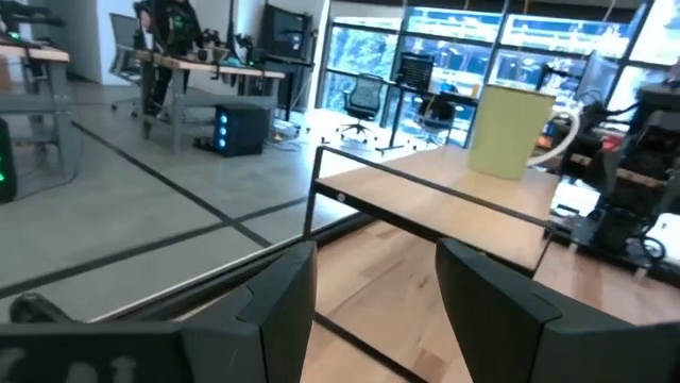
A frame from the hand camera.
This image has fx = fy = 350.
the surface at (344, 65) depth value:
521 cm
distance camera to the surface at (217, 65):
329 cm
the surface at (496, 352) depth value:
7 cm
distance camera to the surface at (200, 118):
373 cm
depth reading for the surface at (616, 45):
375 cm
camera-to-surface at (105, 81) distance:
515 cm
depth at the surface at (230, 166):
335 cm
